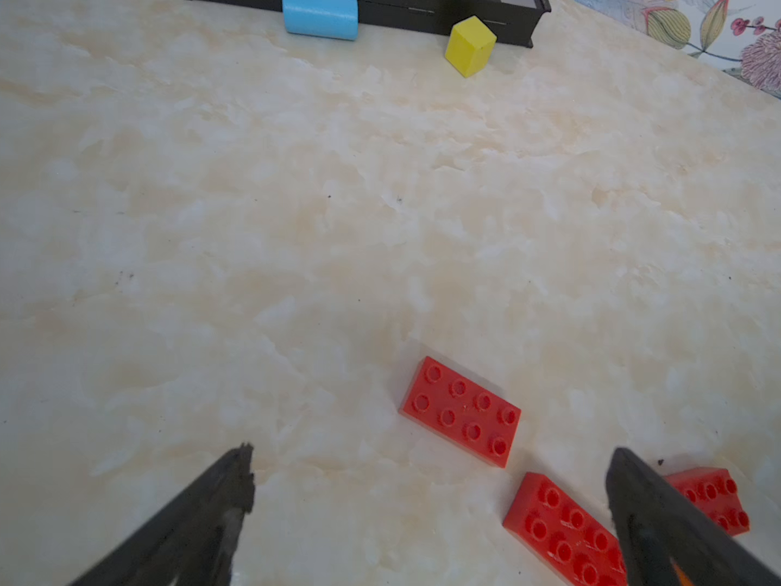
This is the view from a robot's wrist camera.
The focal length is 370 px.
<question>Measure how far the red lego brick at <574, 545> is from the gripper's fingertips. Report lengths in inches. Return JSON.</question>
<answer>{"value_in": 5.9}</answer>
